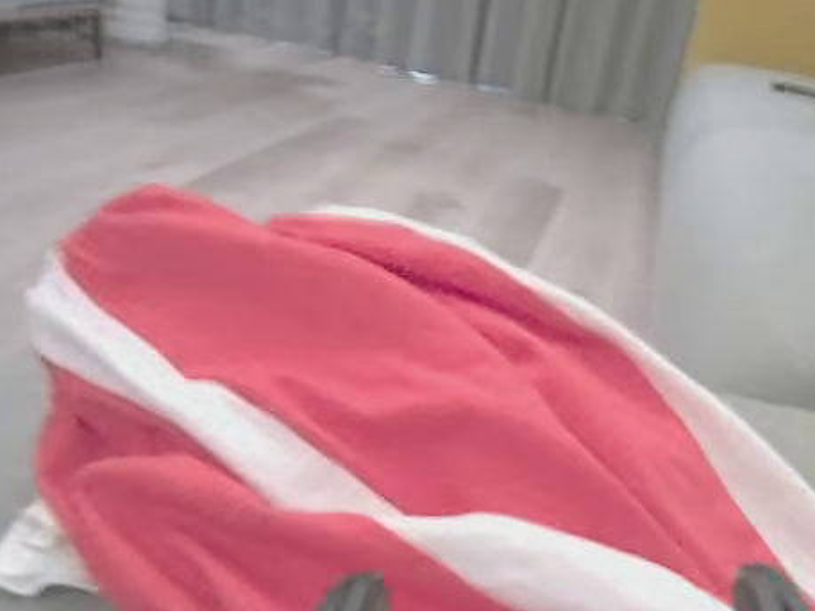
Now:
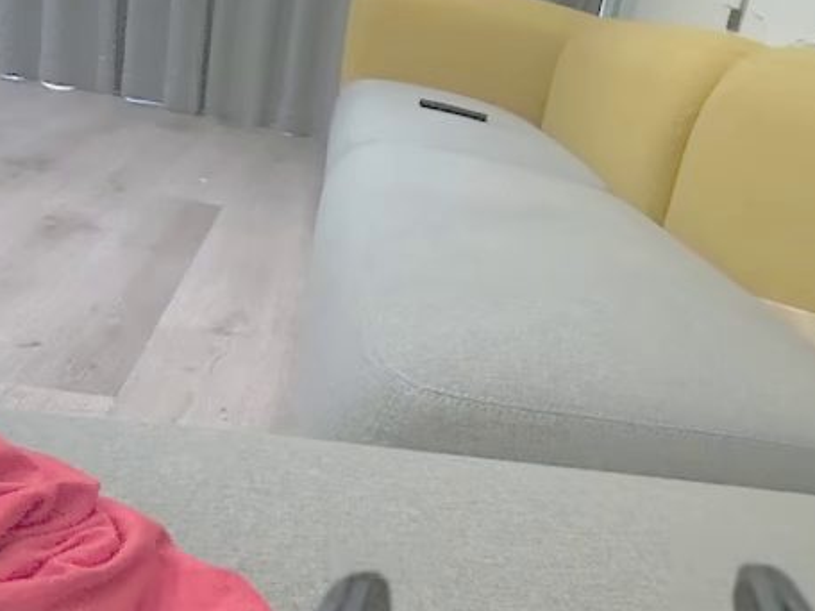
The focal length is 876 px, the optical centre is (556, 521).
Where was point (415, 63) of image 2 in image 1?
[766, 46]
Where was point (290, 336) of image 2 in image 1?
[628, 312]
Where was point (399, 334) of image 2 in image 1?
[785, 308]
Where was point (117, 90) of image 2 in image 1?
[473, 79]
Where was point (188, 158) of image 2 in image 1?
[535, 142]
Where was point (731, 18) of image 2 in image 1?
out of view
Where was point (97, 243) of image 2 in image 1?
[460, 218]
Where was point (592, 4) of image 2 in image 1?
out of view
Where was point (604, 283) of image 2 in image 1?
out of view
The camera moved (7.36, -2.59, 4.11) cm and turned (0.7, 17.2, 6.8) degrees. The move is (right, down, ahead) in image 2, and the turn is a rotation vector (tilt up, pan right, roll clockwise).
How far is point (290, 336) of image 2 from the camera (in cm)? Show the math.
Match in image 1: (628, 312)
Lens distortion: small
Without the rotation = (628, 312) rotated by (-0.7, -17.2, -6.8) degrees = (337, 327)
Shift in x = 337 - 290 = 47 px
Pixels from centre = 337 - 556 = -219 px
Depth = (focal length × move right - pixels from centre × move ahead) / shift = (876 × 7.36 - (-219) × 4.11) / 47 = (6447.36 - (-900.09)) / 47 = 7347.45 / 47 = 156.3 cm
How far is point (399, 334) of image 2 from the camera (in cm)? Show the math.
Match in image 1: (785, 308)
Lens distortion: small
Without the rotation = (785, 308) rotated by (-0.7, -17.2, -6.8) degrees = (492, 316)
Shift in x = 492 - 399 = 93 px
Pixels from centre = 492 - 556 = -64 px
Depth = (focal length × move right - pixels from centre × move ahead) / shift = (876 × 7.36 - (-64) × 4.11) / 93 = (6447.36 - (-263.04)) / 93 = 6710.4 / 93 = 72.2 cm
